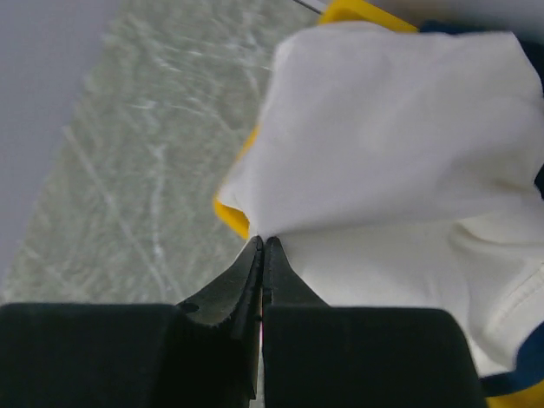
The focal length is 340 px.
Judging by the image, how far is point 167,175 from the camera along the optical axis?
0.474m

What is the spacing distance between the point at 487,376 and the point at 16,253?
0.746 meters

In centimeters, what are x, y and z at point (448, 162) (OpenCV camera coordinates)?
(9.8, -2.3, 18.7)

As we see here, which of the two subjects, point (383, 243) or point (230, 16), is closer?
point (383, 243)

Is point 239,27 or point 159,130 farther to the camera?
point 159,130

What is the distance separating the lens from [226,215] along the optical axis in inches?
14.28

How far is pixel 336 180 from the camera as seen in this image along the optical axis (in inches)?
7.10

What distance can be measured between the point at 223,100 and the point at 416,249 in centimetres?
31.7

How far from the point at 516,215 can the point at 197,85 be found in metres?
0.383

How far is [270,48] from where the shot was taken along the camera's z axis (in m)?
0.401

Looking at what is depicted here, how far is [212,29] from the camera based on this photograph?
43.3cm

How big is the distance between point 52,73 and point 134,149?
16.5 cm

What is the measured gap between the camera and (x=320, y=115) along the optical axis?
199mm

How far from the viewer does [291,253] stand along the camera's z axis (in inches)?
6.76

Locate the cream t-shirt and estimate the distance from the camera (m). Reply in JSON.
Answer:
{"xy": [401, 144], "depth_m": 0.192}

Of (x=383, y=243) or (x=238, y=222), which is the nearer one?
(x=383, y=243)

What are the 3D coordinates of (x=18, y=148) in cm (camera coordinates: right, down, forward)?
(-39.3, -8.6, 53.0)

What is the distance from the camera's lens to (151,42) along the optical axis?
0.475 m
